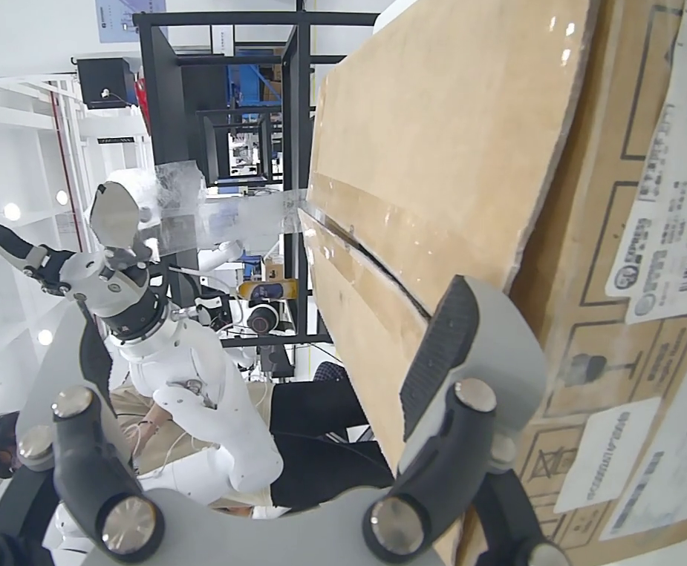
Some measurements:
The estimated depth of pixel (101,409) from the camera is 7 cm.
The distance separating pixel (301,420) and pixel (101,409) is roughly 95 cm.
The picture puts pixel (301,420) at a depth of 96 cm.
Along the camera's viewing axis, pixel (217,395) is 44 cm out.
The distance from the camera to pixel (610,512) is 16 cm.
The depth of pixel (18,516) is 6 cm.
